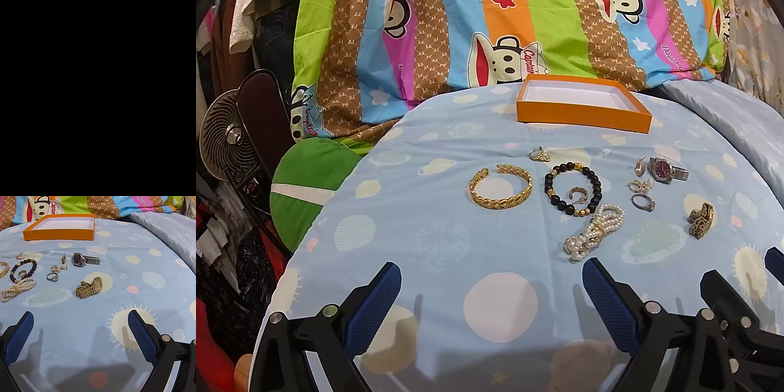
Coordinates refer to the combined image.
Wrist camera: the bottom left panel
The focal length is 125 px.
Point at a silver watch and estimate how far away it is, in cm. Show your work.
Location: (84, 260)
Endpoints: (71, 258), (98, 265)
Apparent size = √((98 − 71)² + (265 − 258)²) = 28 px
True size ≈ 5.3 cm
Distance = focal length × true size ÷ apparent size = 125 × 5.3 ÷ 28 = 23.7 cm
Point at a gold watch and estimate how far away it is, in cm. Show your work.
Location: (89, 288)
Endpoints: (75, 292), (102, 284)
Apparent size = √((102 − 75)² + (292 − 284)²) = 28 px
True size ≈ 4.2 cm
Distance = focal length × true size ÷ apparent size = 125 × 4.2 ÷ 28 = 18.8 cm
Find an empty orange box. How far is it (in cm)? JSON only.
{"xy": [58, 234], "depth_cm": 32.0}
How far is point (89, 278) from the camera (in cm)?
20.9
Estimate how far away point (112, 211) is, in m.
0.52
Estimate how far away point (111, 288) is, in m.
0.19
